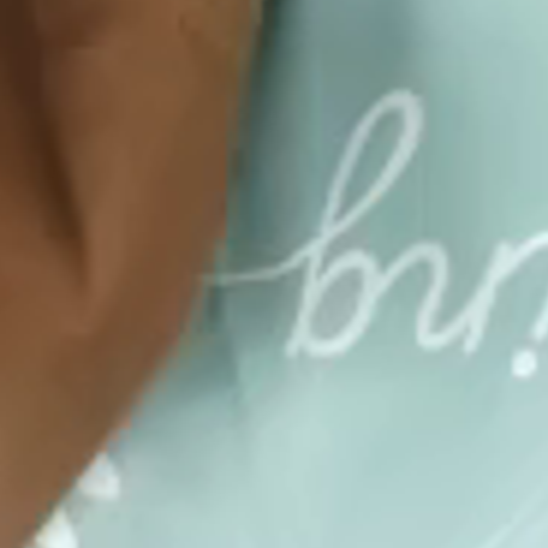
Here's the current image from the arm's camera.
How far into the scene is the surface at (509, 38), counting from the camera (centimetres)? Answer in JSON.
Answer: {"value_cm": 19.2}
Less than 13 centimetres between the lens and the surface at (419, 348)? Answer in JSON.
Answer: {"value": false}
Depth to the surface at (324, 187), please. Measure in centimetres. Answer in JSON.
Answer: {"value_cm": 21.2}
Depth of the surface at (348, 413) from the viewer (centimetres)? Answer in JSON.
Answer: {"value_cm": 22.1}
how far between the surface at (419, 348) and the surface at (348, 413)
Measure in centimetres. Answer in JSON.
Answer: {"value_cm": 1.8}
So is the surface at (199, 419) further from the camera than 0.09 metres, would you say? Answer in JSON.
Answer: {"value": true}
